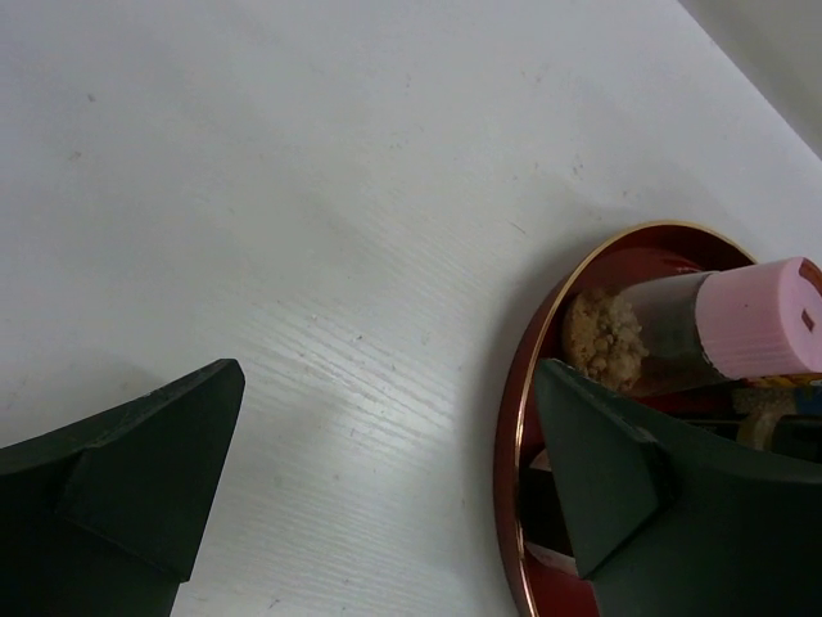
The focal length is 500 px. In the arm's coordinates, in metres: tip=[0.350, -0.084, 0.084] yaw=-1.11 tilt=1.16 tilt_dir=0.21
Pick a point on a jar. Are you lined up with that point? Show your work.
Jar: pixel (658, 337)
Going straight down, the gripper lands at: (307, 387)
Gap right in the picture ~ 0.143 m
Gap up in the picture ~ 0.023 m
Picture right, in the arm's axes = (cos(yaw), sin(yaw)) = (cos(-1.11), sin(-1.11)) = (0.445, -0.896)
Picture up, in the arm's axes = (-sin(yaw), cos(yaw)) = (0.896, 0.445)
Move = gap right * picture right + gap up * picture up = 0.143 * (0.445, -0.896) + 0.023 * (0.896, 0.445) = (0.084, -0.118) m
New position = tip + move = (0.350, -0.084) + (0.084, -0.118) = (0.434, -0.202) m
Length of the move = sqrt(0.084**2 + (-0.118)**2) = 0.145 m
Lined up (within 0.02 m)? 0.145 >= 0.02, so no
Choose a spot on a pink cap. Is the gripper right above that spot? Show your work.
Pink cap: pixel (758, 311)
Going straight down, the gripper lands at: (307, 387)
Gap right in the picture ~ 0.141 m
Gap up in the picture ~ 0.026 m
Picture right, in the arm's axes = (cos(yaw), sin(yaw)) = (cos(-1.11), sin(-1.11)) = (0.445, -0.896)
Picture up, in the arm's axes = (-sin(yaw), cos(yaw)) = (0.896, 0.445)
Move = gap right * picture right + gap up * picture up = 0.141 * (0.445, -0.896) + 0.026 * (0.896, 0.445) = (0.086, -0.115) m
New position = tip + move = (0.350, -0.084) + (0.086, -0.115) = (0.436, -0.199) m
Length of the move = sqrt(0.086**2 + (-0.115)**2) = 0.144 m
Lined up (within 0.02 m)? 0.144 >= 0.02, so no
